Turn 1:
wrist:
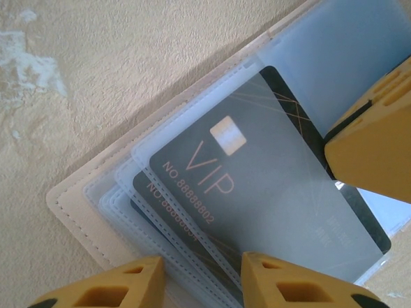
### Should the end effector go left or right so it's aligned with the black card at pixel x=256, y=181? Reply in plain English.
My answer: right.

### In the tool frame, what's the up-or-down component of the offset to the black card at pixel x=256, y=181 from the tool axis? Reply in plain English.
2.4 centimeters up.

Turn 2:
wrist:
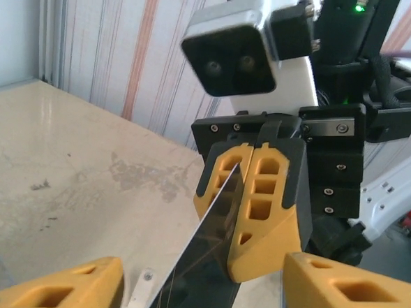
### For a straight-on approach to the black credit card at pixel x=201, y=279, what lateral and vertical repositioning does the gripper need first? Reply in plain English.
Needs 0.0 centimeters right and 0.9 centimeters down to point at the black credit card at pixel x=201, y=279.

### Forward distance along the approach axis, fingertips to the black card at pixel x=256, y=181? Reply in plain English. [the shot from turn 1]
1.5 centimeters forward.

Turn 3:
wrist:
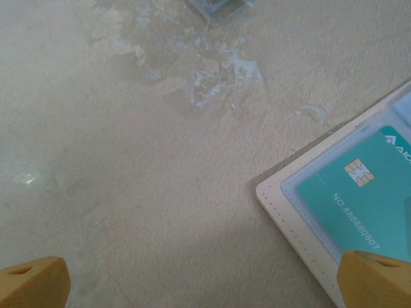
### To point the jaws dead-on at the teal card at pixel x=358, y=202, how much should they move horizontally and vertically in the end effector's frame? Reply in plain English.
Move 6.9 centimeters right and 0.6 centimeters up.

